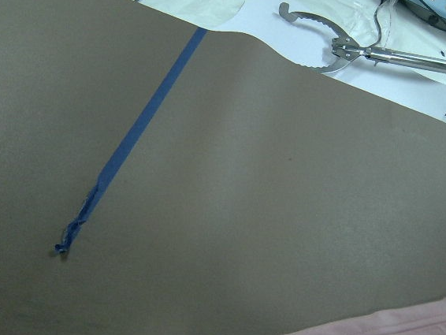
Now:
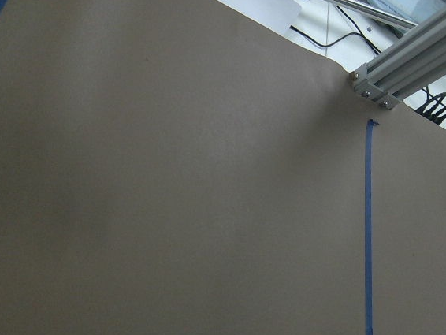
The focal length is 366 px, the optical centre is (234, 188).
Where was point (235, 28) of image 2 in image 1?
[390, 119]
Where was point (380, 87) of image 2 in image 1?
out of view
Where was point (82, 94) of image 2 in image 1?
[221, 200]
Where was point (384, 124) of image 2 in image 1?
out of view
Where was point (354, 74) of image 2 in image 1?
out of view
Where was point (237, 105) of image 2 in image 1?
[401, 207]
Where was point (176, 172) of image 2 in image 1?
[328, 295]
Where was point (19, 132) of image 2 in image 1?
[153, 243]
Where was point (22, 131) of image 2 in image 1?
[156, 242]
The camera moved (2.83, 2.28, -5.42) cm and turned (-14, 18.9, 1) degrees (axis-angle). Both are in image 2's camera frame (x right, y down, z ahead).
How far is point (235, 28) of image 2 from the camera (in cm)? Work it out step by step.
Same point in image 1: (390, 119)
Lens distortion: small
Without the rotation = (390, 119) rotated by (14, -18.9, -1) degrees = (265, 27)
Shift in x = 265 − 235 = 30 px
Pixels from centre = 265 − 234 = 31 px
Depth = (focal length × move right − pixels from centre × move ahead) / shift = (366 × 2.83 − 31 × (-5.42)) / 30 = (1035.78 − (-168.02)) / 30 = 1203.8 / 30 = 40.1 cm
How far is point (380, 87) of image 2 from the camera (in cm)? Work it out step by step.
Same point in image 1: out of view, so can't triangulate
Depth by eye ≈ 44.9 cm
